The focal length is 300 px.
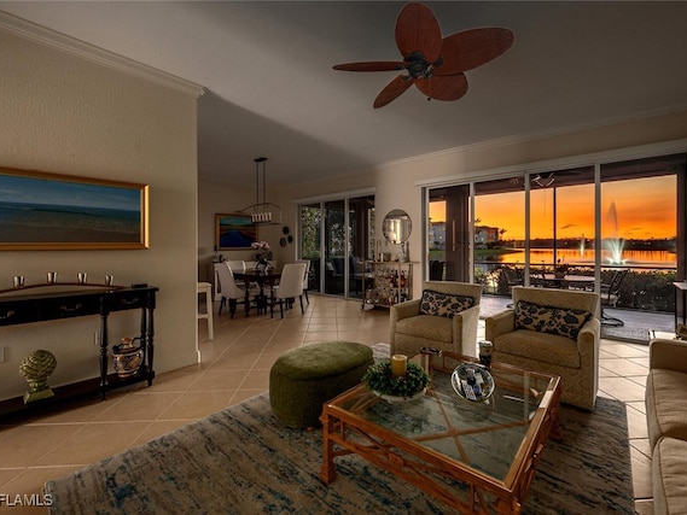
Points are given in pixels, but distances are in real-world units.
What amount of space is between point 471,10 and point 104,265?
3396 millimetres

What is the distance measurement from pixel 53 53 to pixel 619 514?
4.48 meters

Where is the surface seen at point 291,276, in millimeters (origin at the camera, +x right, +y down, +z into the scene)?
(-856, 329, 5107)

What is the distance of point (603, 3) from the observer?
189cm

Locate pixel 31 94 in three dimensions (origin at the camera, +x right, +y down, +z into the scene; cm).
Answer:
(-226, -119, 229)

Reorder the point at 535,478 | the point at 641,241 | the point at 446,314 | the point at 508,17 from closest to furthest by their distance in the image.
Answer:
the point at 535,478 → the point at 508,17 → the point at 446,314 → the point at 641,241

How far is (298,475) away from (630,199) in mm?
5156

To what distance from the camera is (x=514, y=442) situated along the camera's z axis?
1.34 m

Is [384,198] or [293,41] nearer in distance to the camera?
[293,41]

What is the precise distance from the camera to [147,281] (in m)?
2.84

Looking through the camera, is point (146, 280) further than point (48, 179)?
Yes

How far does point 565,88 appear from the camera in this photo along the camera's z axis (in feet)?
9.62

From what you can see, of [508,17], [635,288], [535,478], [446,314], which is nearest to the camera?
[535,478]

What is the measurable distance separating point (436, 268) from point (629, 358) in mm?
2903

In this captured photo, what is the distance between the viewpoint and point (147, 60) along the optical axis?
8.58 feet

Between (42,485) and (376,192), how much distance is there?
18.4 feet

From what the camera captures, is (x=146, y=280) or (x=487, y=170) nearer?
(x=146, y=280)

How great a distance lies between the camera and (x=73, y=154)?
2.46 m

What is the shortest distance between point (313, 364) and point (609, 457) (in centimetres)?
180

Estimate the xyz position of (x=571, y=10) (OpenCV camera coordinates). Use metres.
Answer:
(1.54, -1.66, 1.95)

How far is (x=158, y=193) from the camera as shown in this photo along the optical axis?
287cm

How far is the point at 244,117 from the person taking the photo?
12.3 feet

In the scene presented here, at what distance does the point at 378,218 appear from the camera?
6.08 m
